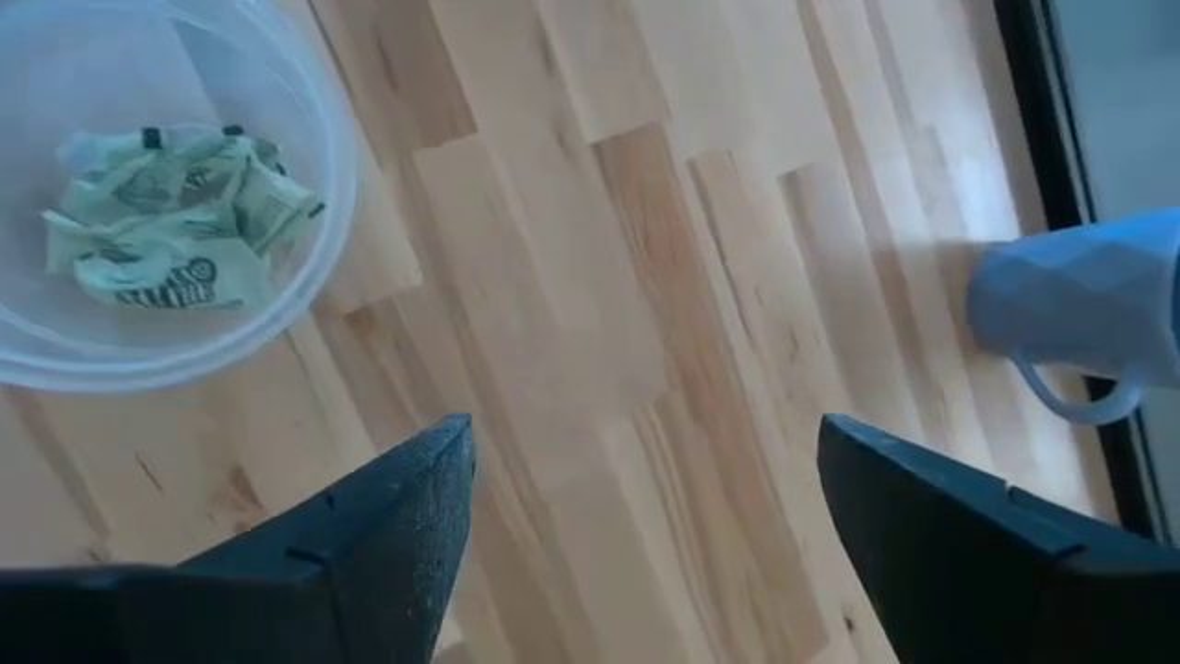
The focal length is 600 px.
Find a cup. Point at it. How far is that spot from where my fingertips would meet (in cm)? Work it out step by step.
Where the fingertips would meet: pixel (657, 435), depth ≈ 10.9 cm
Cup: pixel (1072, 292), depth ≈ 29.6 cm
Forward = object depth - fingertip depth = 29.6 - 10.9 = 18.7 cm
Right of the fingertips ≈ 22.5 cm
Down from the fingertips ≈ -3.9 cm
Straight-line distance = sqrt(forward^2 + right^2 + down^2) = sqrt(18.7^2 + 22.5^2 + (-3.9)^2) = 29.5 cm
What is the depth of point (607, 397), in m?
0.273
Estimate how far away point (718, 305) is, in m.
0.293
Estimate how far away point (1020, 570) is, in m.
0.062
